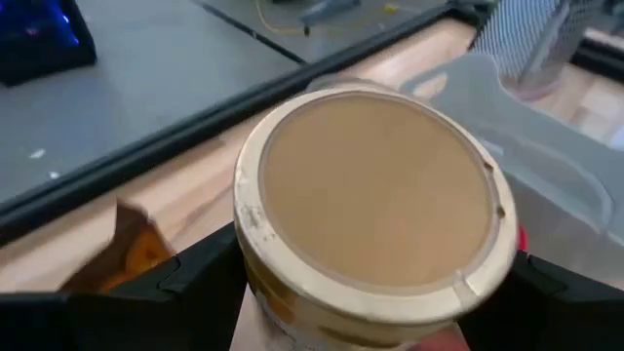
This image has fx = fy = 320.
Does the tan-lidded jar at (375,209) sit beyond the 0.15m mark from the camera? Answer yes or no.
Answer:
no
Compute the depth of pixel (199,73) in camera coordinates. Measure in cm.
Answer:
193.2cm
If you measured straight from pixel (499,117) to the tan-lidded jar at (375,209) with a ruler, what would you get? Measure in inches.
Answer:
13.1in
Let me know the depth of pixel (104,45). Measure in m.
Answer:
2.048m
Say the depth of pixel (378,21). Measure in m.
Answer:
2.667m
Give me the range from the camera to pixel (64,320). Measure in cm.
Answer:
3.6cm
